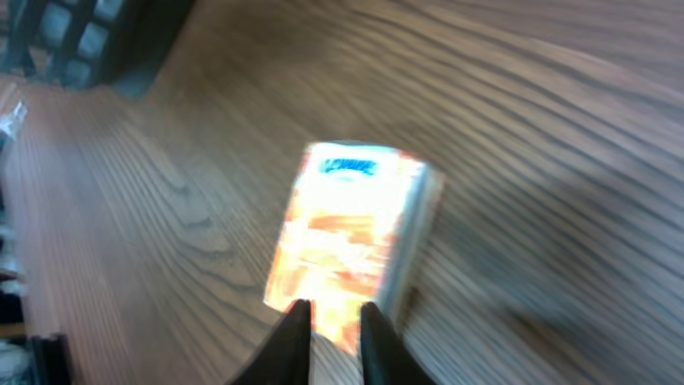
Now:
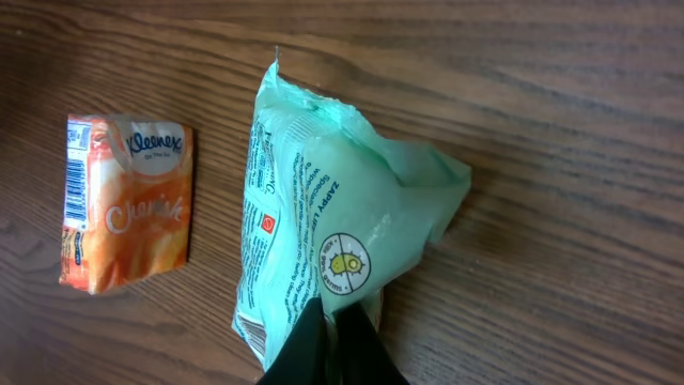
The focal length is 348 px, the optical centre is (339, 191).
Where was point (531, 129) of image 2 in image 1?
out of view
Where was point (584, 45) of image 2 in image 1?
out of view
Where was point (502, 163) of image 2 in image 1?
out of view
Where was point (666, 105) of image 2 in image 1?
out of view
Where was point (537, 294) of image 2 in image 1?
out of view
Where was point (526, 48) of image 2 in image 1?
out of view
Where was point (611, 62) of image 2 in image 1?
out of view
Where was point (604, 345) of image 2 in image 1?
out of view
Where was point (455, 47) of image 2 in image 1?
out of view
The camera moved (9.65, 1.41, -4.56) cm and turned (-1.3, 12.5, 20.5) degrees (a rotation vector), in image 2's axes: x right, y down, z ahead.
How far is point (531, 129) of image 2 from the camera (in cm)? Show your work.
In image 1: out of view, so can't triangulate
Depth ≈ 12.3 cm
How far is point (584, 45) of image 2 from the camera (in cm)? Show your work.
In image 1: out of view, so can't triangulate
Depth ≈ 11.7 cm
